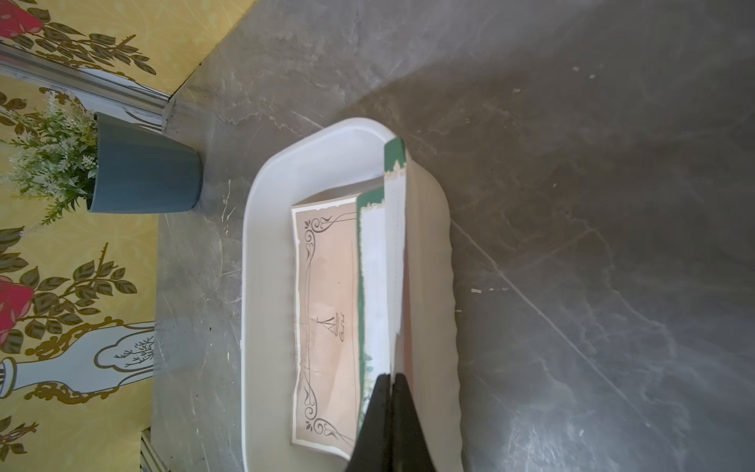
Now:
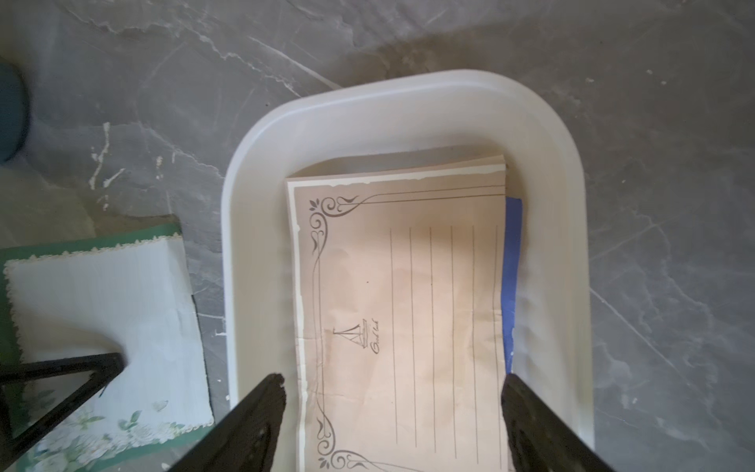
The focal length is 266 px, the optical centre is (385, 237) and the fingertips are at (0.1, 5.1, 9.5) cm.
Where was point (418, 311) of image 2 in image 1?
[368, 307]
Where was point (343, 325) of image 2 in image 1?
[323, 316]
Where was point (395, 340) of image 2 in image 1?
[354, 331]
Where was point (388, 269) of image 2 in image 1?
[351, 273]
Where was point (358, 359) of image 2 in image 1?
[331, 344]
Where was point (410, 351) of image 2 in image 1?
[363, 340]
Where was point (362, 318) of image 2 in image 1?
[335, 312]
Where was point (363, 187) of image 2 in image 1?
[335, 209]
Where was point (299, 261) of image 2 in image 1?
[299, 266]
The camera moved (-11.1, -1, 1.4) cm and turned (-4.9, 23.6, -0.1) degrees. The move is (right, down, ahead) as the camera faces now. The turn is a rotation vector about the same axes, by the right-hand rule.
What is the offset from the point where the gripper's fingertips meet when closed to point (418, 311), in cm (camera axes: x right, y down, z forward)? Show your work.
Match in image 1: (368, 307)
Lens distortion: small
Without the rotation = (368, 307) rotated by (4.9, -23.6, 0.1) degrees = (249, 290)
Shift in x = 249 - 418 = -169 px
Pixels from centre = 249 - 385 = -136 px
Depth = (focal length × move right - pixels from centre × move ahead) / shift = (266 × (-11.1) - (-136) × 1.4) / (-169) = (-2952.6 - (-190.4)) / (-169) = -2762.2 / (-169) = 16.3 cm
Right of the camera ≈ 2.0 cm
Down from the camera ≈ 4.2 cm
Offset = (right, down, depth) - fingertips = (2.0, 4.2, 16.3) - (0.1, 5.1, 9.5) = (1.9, -0.9, 6.8) cm
If I closed now, would that point be between the fingertips? no
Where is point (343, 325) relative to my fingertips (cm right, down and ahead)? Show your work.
Match in image 1: (323, 316)
Lens distortion: small
Without the rotation = (323, 316) rotated by (4.9, -23.6, 0.1) degrees = (190, 305)
Shift in x = 190 - 343 = -153 px
Pixels from centre = 190 - 385 = -195 px
Depth = (focal length × move right - pixels from centre × move ahead) / shift = (266 × (-11.1) - (-195) × 1.4) / (-153) = (-2952.6 - (-273)) / (-153) = -2679.6 / (-153) = 17.5 cm
Right of the camera ≈ -2.7 cm
Down from the camera ≈ 5.4 cm
Offset = (right, down, depth) - fingertips = (-2.7, 5.4, 17.5) - (0.1, 5.1, 9.5) = (-2.8, 0.3, 8.0) cm
If I closed now, would that point be between the fingertips? no
